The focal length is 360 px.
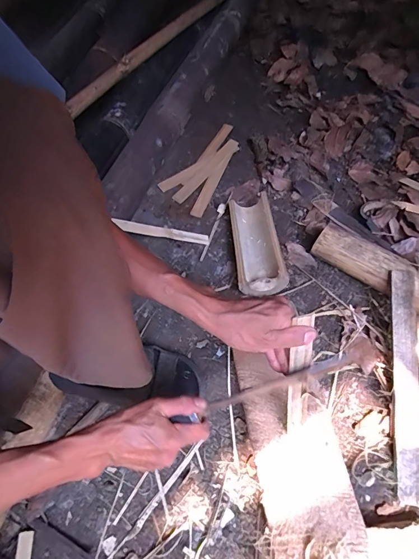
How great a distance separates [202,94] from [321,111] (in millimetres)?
330

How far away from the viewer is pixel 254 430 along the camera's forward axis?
520mm

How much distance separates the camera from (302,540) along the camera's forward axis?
1.469ft

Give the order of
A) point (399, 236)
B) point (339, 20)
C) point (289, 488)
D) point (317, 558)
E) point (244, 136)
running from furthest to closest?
point (339, 20), point (244, 136), point (399, 236), point (289, 488), point (317, 558)

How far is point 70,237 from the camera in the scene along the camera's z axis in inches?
8.31

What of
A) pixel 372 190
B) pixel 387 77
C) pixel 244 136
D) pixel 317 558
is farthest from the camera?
pixel 387 77

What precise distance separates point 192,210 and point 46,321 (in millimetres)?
573

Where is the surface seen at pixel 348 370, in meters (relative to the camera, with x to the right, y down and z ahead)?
(0.229, 0.149, 0.590)

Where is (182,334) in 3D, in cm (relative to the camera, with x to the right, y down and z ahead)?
(-5.0, 10.0, 66.0)

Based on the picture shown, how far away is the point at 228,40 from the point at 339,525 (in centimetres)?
120.5

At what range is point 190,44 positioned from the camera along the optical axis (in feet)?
3.217

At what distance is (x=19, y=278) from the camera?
0.202 metres

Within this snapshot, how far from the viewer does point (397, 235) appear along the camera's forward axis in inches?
28.91

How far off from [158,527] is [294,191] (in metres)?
0.697

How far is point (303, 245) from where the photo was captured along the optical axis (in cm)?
73.6

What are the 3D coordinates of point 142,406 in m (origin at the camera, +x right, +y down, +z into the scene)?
(-0.079, 0.151, 0.426)

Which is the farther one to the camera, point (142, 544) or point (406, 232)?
point (406, 232)

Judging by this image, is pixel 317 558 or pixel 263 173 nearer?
pixel 317 558

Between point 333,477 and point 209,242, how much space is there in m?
0.465

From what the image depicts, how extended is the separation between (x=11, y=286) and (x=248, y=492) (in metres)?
0.469

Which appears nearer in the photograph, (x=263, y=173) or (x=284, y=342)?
(x=284, y=342)

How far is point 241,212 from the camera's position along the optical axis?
0.791 meters

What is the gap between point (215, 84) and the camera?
1.027 meters
